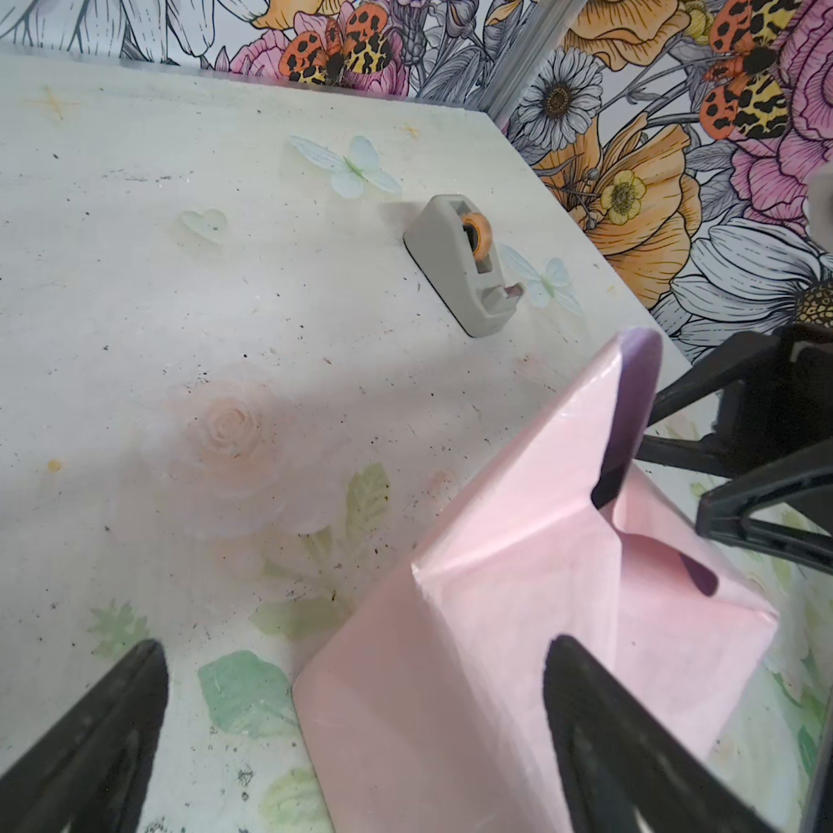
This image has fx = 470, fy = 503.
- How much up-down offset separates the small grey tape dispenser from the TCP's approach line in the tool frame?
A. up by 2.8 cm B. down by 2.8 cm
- A. up by 2.8 cm
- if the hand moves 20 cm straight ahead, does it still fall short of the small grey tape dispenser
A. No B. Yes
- B. Yes
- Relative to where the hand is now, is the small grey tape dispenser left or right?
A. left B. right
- B. right
